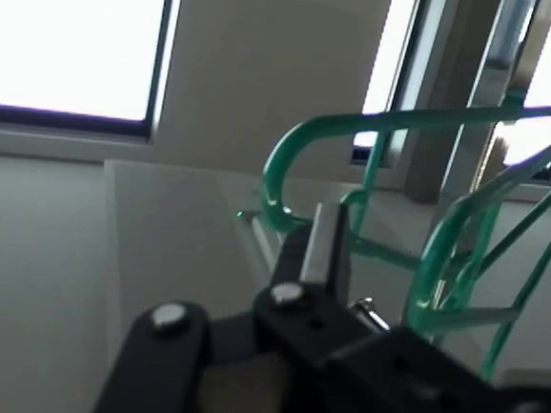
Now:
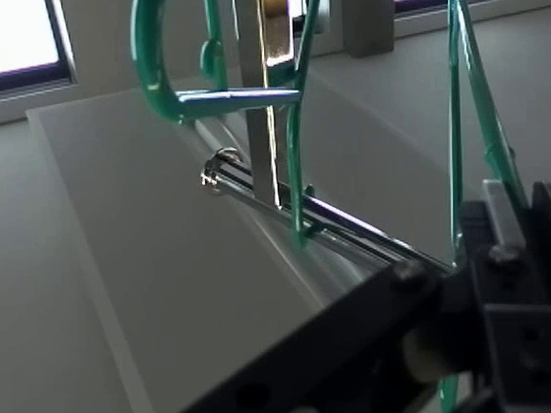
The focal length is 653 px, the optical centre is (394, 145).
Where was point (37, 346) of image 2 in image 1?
[26, 393]
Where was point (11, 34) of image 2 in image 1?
[113, 85]
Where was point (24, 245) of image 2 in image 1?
[50, 285]
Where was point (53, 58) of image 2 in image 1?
[140, 117]
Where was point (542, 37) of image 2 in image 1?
out of view
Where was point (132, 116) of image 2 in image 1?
[196, 195]
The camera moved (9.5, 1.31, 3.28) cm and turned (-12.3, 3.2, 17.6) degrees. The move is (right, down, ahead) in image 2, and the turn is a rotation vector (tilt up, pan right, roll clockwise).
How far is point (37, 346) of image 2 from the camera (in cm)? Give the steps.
Match in image 1: (26, 393)
Lens distortion: small
Corrected for the turn = (26, 393) rotated by (12.3, -3.2, -17.6) degrees = (74, 348)
Shift in x = 74 - 37 = 37 px
Pixels from centre = 74 - 394 = -320 px
Depth = (focal length * move right - pixels from centre * move ahead) / shift = (653 * 9.5 - (-320) * 3.28) / 37 = (6203.5 - (-1049.6)) / 37 = 7253.1 / 37 = 196.0 cm
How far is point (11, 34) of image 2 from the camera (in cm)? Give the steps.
Match in image 1: (113, 85)
Lens distortion: small
Corrected for the turn = (113, 85) rotated by (12.3, -3.2, -17.6) degrees = (33, 38)
Shift in x = 33 - 11 = 22 px
Pixels from centre = 33 - 394 = -361 px
Depth = (focal length * move right - pixels from centre * move ahead) / shift = (653 * 9.5 - (-361) * 3.28) / 22 = (6203.5 - (-1184.08)) / 22 = 7387.58 / 22 = 335.8 cm
